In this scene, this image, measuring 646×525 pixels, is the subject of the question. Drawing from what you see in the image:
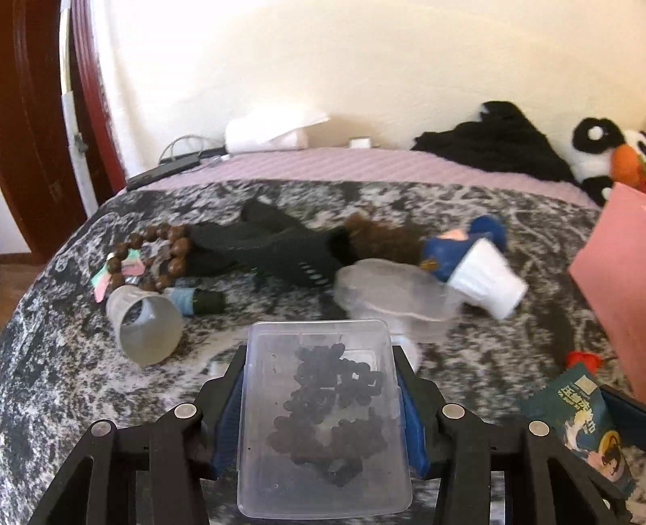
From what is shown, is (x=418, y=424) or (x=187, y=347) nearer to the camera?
(x=418, y=424)

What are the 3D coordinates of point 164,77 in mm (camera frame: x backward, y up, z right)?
(-491, 465, -375)

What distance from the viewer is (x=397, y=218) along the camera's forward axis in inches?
12.69

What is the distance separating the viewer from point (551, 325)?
0.647ft

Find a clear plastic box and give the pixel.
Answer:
(323,416)

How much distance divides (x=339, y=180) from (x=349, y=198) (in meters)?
0.05

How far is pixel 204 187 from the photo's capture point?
16.15 inches

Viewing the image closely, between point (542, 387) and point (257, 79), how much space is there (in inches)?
26.82

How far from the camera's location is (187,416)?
6.7 cm

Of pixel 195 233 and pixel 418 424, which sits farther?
pixel 195 233

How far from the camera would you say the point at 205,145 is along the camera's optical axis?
0.60m

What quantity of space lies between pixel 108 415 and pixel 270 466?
18.7 centimetres

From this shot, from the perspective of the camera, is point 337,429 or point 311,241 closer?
point 337,429

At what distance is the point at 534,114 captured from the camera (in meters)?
0.44

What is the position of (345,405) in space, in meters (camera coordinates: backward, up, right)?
(-0.077, -0.041, 0.008)

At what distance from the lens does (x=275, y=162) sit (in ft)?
1.53

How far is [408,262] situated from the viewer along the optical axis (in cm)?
25.8

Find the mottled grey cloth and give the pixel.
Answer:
(61, 364)

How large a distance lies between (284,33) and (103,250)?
0.52m
